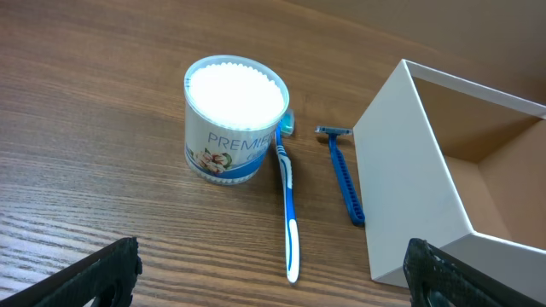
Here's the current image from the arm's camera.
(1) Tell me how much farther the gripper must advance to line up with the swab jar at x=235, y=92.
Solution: 139 millimetres
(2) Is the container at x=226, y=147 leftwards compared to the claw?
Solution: Yes
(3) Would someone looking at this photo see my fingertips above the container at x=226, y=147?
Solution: No
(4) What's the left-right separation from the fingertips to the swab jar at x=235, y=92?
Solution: 28 millimetres to the left
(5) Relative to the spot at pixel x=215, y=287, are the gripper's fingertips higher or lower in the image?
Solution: Higher
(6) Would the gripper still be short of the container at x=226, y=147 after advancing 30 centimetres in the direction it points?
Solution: No
